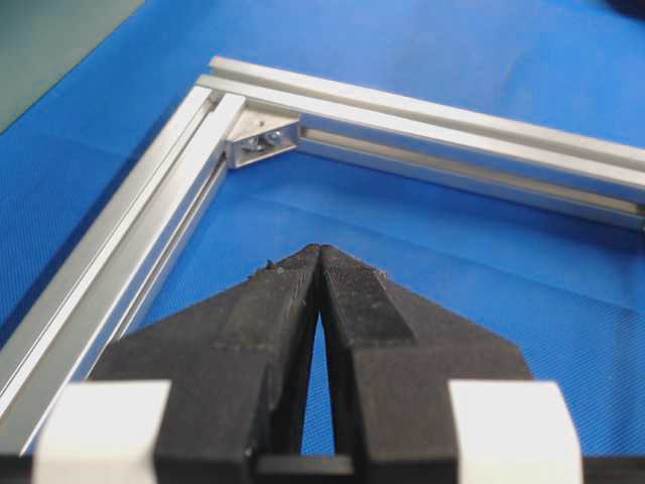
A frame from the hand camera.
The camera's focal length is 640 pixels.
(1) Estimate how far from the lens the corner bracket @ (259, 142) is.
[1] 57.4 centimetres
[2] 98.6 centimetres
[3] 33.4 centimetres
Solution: [3] 33.4 centimetres
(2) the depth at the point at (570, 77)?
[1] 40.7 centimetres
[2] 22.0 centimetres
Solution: [1] 40.7 centimetres
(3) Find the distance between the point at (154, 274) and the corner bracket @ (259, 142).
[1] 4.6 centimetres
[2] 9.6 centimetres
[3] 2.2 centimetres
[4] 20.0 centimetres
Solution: [2] 9.6 centimetres
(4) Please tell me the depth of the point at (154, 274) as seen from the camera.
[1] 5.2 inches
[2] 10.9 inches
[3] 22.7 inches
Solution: [2] 10.9 inches
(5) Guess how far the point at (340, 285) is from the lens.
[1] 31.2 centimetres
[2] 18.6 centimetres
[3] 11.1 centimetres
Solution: [3] 11.1 centimetres
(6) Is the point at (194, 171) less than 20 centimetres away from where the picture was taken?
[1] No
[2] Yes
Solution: [1] No
